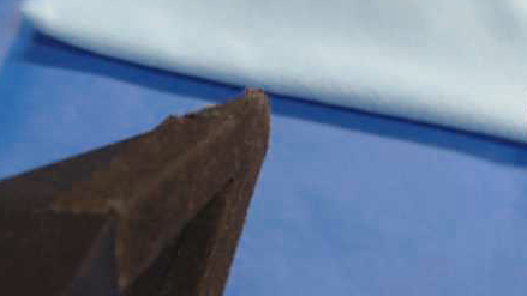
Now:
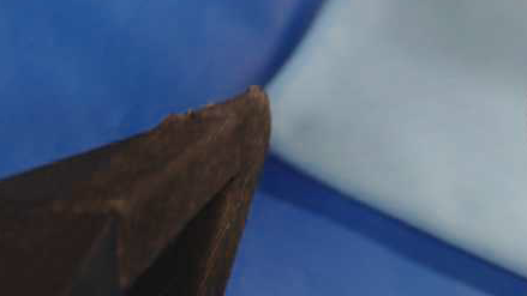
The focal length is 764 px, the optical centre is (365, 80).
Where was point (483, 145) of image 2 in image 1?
[204, 13]
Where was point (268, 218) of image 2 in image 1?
[44, 75]
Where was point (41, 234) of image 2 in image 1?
on the gripper
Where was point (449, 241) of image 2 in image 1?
[181, 72]
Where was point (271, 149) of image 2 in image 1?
[44, 32]
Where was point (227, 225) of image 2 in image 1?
on the gripper
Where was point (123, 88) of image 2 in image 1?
out of view
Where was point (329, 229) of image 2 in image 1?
[92, 76]
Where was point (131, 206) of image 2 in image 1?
on the gripper
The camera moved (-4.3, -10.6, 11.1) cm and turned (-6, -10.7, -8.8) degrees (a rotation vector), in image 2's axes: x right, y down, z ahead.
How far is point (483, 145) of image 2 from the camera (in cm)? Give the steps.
Match in image 1: (204, 13)
Lens distortion: small
Without the rotation = (204, 13) rotated by (6, 10.7, 8.8) degrees = (365, -79)
Parallax in y = -79 - 145 = -224 px
Pixels from centre = -79 - 80 = -159 px
Depth = (focal length * move down - pixels from centre * move ahead) / parallax = (764 * (-10.6) - (-159) * 11.1) / (-224) = (-8098.4 - (-1764.9)) / (-224) = -6333.5 / (-224) = 28.3 cm
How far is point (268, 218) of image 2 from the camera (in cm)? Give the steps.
Match in image 1: (44, 75)
Lens distortion: small
Without the rotation = (44, 75) rotated by (6, 10.7, 8.8) degrees = (209, -39)
Parallax in y = -39 - 218 = -257 px
Pixels from centre = -39 - 80 = -119 px
Depth = (focal length * move down - pixels from centre * move ahead) / parallax = (764 * (-10.6) - (-119) * 11.1) / (-257) = (-8098.4 - (-1320.9)) / (-257) = -6777.5 / (-257) = 26.4 cm
